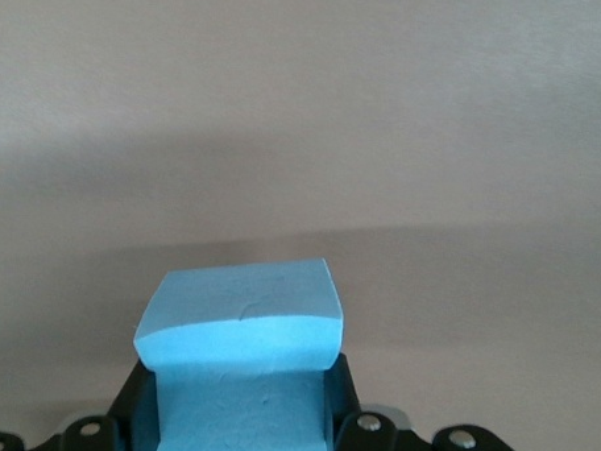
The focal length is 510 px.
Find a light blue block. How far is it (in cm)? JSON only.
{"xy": [239, 342], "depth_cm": 13.7}
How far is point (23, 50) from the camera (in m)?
0.265
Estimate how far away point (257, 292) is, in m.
0.156
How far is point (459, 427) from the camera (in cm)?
10.9
